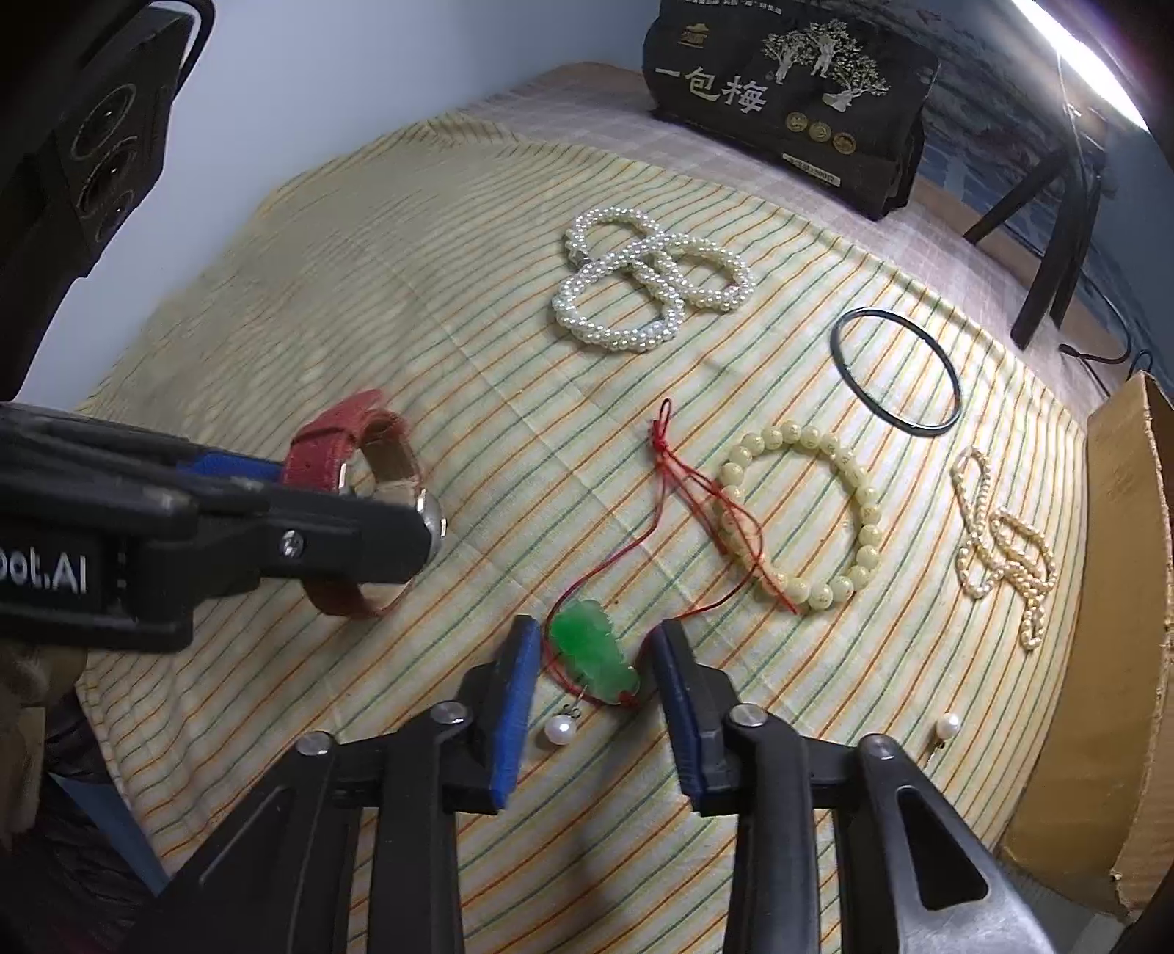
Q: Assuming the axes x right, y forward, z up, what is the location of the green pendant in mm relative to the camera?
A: -3, 120, -33
